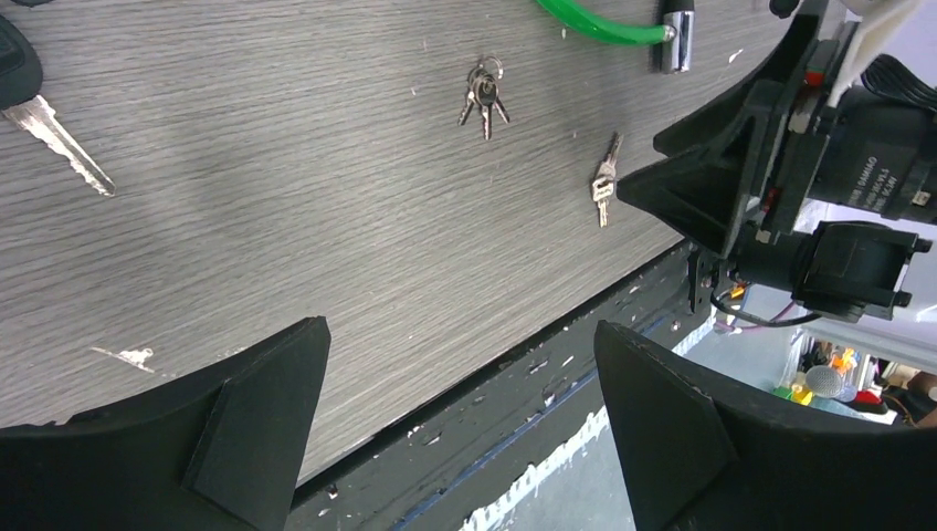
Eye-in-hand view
### How far do the arm's fingertips sit from the key at [28, 111] in millimeters?
153 millimeters

